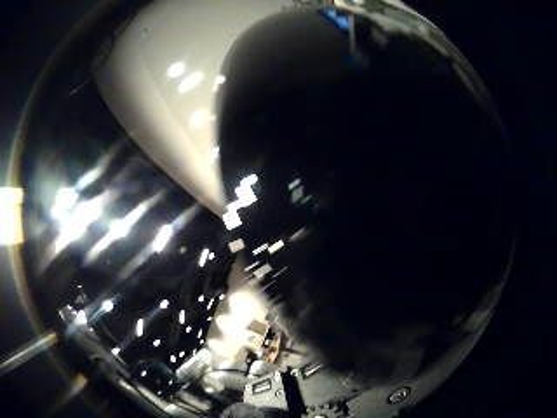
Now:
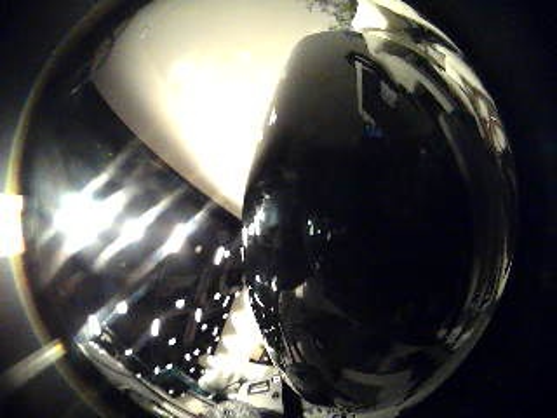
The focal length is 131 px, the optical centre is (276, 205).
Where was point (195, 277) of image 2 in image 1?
[179, 279]
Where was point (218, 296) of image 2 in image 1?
[202, 298]
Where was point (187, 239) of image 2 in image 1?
[171, 239]
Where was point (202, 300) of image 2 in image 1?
[187, 301]
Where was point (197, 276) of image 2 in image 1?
[181, 277]
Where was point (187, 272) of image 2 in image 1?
[171, 273]
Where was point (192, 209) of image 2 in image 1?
[177, 210]
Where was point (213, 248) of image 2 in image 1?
[197, 249]
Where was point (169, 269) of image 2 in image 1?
[153, 269]
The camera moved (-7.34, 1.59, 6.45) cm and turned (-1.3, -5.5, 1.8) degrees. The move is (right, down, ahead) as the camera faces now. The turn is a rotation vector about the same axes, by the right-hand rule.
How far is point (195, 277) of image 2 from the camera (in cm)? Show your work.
Same point in image 1: (179, 279)
Lens distortion: too large to triangulate
Depth by eye ≈ 323.2 cm
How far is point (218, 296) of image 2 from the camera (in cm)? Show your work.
Same point in image 1: (202, 298)
Lens distortion: too large to triangulate
Depth by eye ≈ 406.3 cm
